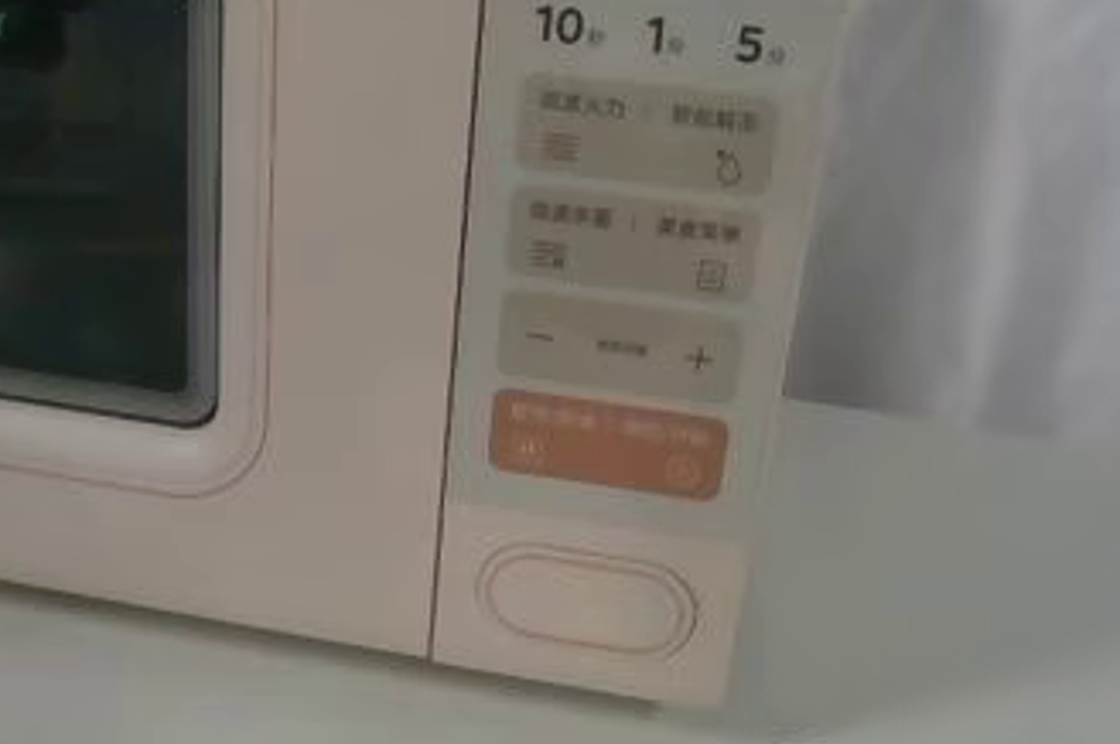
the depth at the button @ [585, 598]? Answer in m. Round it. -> It's about 0.35 m away.
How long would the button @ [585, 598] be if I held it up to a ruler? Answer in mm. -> I'd say 57 mm.
